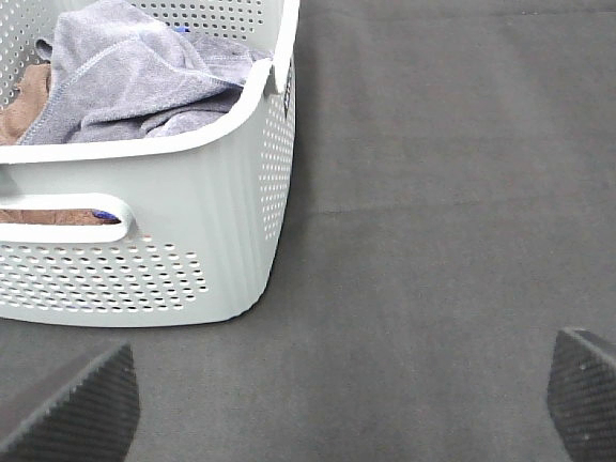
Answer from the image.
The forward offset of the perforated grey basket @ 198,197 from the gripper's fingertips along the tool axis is 16.9 centimetres.
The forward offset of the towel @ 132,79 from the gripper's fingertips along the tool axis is 35.6 centimetres.
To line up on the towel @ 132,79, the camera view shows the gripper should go up.
